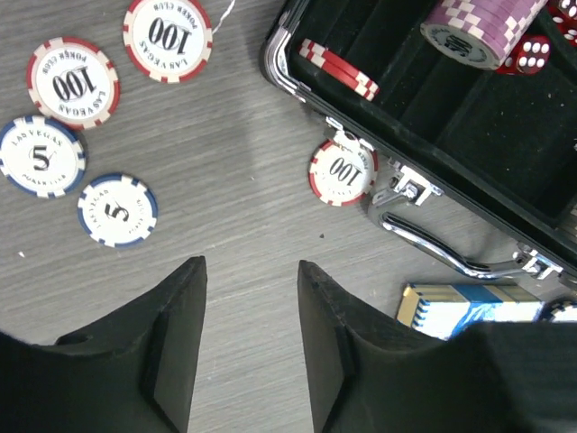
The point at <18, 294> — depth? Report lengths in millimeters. About 202 millimeters from the camera.
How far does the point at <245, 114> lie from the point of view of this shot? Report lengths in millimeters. Around 198 millimeters.
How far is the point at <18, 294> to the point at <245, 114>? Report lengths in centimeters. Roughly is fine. Straight line: 16 centimeters.
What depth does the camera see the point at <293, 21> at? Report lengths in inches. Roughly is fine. Somewhere near 6 inches.
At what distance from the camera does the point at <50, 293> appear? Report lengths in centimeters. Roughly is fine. Looks like 21 centimeters.
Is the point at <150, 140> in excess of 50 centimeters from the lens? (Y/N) N
